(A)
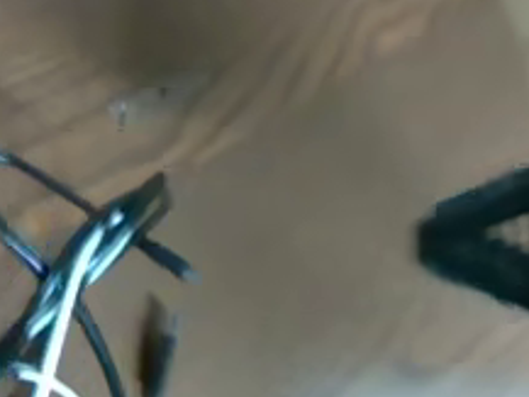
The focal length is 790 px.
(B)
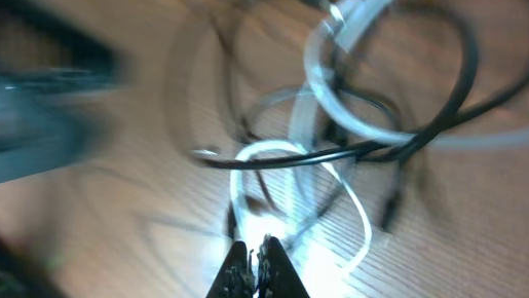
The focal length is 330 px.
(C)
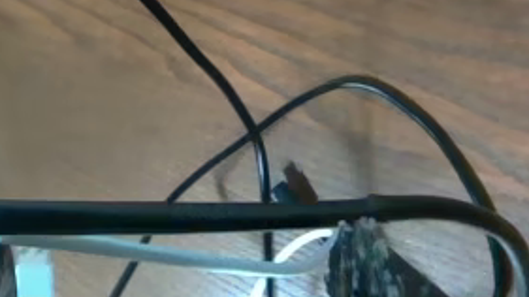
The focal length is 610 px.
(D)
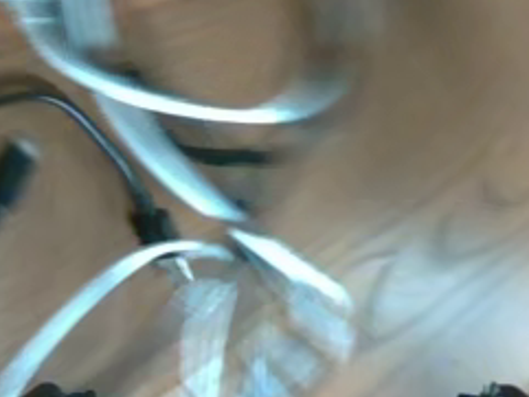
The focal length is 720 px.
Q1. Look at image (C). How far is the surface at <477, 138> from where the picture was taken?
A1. Approximately 0.283 m.

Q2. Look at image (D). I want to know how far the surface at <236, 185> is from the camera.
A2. Approximately 0.343 m.

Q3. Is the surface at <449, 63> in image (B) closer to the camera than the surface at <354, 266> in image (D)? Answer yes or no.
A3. Yes.

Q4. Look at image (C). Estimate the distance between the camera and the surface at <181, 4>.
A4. Approximately 0.352 m.

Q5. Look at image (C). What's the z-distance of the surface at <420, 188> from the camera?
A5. Approximately 0.293 m.

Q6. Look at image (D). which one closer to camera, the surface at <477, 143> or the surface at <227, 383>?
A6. The surface at <227, 383>.

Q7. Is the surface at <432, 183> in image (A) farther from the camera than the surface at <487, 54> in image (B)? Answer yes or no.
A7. Yes.

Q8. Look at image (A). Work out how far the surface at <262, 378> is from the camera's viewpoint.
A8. Approximately 0.450 m.

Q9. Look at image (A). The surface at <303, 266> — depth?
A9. Approximately 0.500 m.

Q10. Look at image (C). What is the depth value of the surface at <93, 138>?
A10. Approximately 0.379 m.

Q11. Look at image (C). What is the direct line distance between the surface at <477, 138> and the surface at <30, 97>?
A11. Approximately 0.282 m.

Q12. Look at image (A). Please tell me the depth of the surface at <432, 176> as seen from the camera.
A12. Approximately 0.645 m.

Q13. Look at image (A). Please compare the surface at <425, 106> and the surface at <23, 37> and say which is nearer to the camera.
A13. The surface at <23, 37>.

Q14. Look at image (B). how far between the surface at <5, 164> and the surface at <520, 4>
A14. Approximately 0.283 m.

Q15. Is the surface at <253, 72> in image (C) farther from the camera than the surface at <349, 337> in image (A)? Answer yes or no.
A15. No.

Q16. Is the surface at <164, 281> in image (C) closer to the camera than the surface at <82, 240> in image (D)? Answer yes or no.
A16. No.

